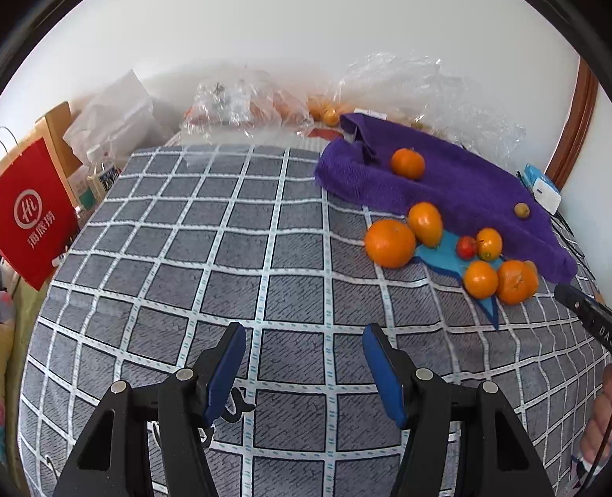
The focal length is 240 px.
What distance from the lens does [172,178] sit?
231 millimetres

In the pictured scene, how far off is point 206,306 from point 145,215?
0.124 metres

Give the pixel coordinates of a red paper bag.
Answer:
[31, 217]

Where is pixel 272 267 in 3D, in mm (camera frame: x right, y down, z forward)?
(-24, 13, 168)

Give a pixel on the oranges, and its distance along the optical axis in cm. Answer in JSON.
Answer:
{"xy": [390, 243], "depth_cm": 16.5}

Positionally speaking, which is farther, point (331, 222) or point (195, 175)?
point (195, 175)

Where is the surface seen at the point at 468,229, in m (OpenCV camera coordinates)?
(0.167, -0.023, 0.207)

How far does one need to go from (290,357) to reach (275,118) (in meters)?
0.293

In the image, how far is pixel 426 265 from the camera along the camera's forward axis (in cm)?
18.3

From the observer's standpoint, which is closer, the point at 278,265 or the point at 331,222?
the point at 278,265

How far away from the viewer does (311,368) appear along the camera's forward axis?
121mm

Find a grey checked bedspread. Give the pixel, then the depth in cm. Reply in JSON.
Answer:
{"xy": [229, 249], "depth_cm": 17.6}

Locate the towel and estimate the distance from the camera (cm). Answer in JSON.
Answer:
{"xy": [444, 182], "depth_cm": 28.4}

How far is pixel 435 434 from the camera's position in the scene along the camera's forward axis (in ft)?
0.133

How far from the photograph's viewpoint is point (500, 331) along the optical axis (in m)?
0.143

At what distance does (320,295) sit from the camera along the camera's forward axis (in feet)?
0.506

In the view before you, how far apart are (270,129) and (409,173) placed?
0.596 ft

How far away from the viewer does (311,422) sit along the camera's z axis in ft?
0.327

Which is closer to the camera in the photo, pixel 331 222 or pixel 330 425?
pixel 330 425

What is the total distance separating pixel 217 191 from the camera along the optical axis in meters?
0.222

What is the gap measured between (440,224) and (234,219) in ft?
0.596
